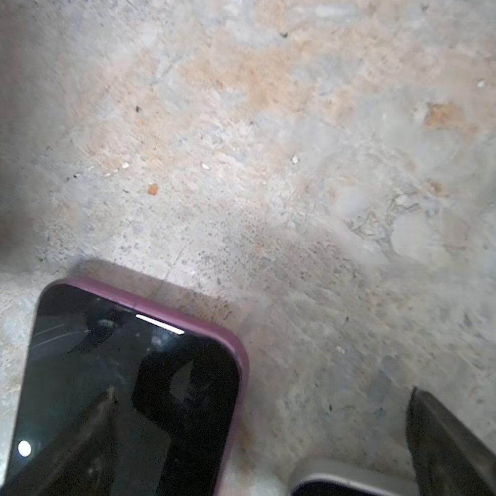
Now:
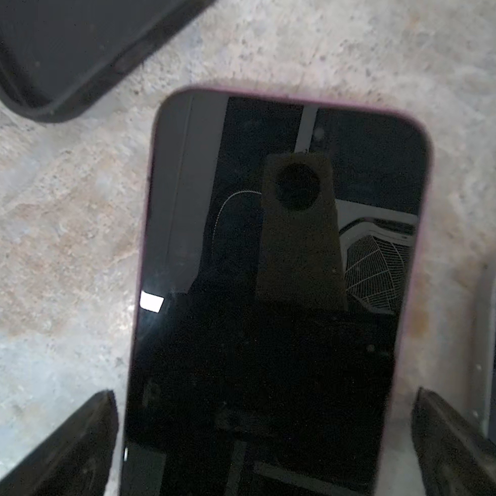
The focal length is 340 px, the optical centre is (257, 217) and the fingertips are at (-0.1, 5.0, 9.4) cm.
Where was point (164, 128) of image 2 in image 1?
[44, 306]
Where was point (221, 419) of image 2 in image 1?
out of view
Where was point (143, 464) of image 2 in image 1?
out of view
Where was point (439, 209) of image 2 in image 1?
[267, 409]
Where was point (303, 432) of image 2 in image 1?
out of view
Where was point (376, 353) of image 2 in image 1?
out of view
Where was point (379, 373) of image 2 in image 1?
out of view
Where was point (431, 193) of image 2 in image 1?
[262, 395]
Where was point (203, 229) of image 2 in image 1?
[65, 395]
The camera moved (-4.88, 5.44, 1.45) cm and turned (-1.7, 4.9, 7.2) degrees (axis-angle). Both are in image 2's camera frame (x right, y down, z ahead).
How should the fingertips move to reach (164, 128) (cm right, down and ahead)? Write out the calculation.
Same point in image 1: (44, 306)
Lens distortion: small
Without the rotation = (44, 306) rotated by (1.7, -4.9, -7.2) degrees = (17, 329)
Parallax in y = 329 - 128 = 201 px
Pixels from centre = 329 - 217 = 112 px
Depth = (focal length · move down - pixels from centre · move ahead) / parallax = (340 · 5.44 - 112 · 1.45) / 201 = (1849.6 - 162.4) / 201 = 1687.2 / 201 = 8.4 cm
Right of the camera = (x - centre x) · depth / focal length = (164 - 257) · 8.4 / 340 = -2.3 cm
Down from the camera = (y - centre y) · depth / focal length = (128 - 217) · 8.4 / 340 = -2.2 cm
From the fingertips = (right, down, depth) - fingertips = (-2.3, -2.2, 8.4) - (-0.1, 5.0, 9.4) = (-2.2, -7.2, -1.0) cm
Between the fingers? no
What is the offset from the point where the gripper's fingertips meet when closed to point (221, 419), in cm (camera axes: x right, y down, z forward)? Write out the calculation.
Same point in image 1: out of view, so can't triangulate
Depth by eye ≈ 9.4 cm
Right of the camera ≈ -1.0 cm
Down from the camera ≈ 5.2 cm
From the fingertips = (right, down, depth) - fingertips = (-1.0, 5.2, 9.4) - (-0.1, 5.0, 9.4) = (-0.9, 0.2, 0.0) cm
Between the fingers? yes
